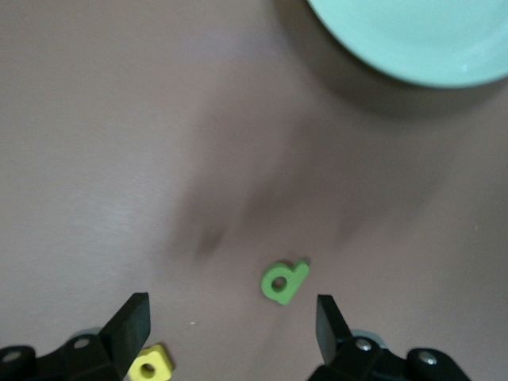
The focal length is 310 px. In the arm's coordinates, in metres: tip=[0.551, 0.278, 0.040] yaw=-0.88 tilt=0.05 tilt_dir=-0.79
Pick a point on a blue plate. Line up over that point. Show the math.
Blue plate: pixel (429, 43)
Spot straight below the gripper: (235, 272)
Offset right in the picture ≈ 0.123 m
Offset up in the picture ≈ 0.146 m
Picture right, in the arm's axes = (cos(yaw), sin(yaw)) = (cos(-0.88), sin(-0.88)) = (0.637, -0.771)
Picture up, in the arm's axes = (-sin(yaw), cos(yaw)) = (0.771, 0.637)
Move = offset right × picture right + offset up × picture up = 0.123 × (0.637, -0.771) + 0.146 × (0.771, 0.637) = (0.191, -0.002) m
Goal = tip + move = (0.551, 0.278) + (0.191, -0.002) = (0.742, 0.276) m
Distance to move = √(0.191² + (-0.002)²) = 0.191 m
Already lined up (within 0.02 m)? 0.191 ≥ 0.02, so no
